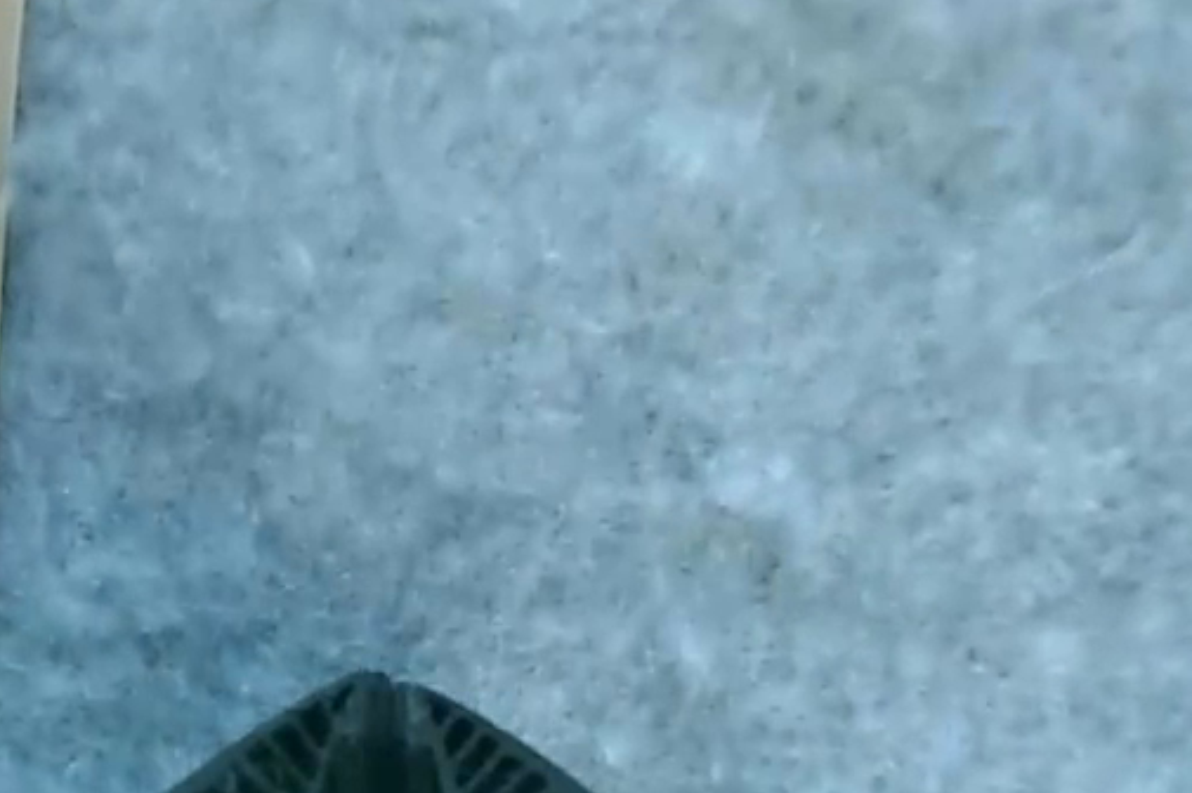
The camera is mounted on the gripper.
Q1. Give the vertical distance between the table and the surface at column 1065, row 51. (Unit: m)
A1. ~0.000 m.

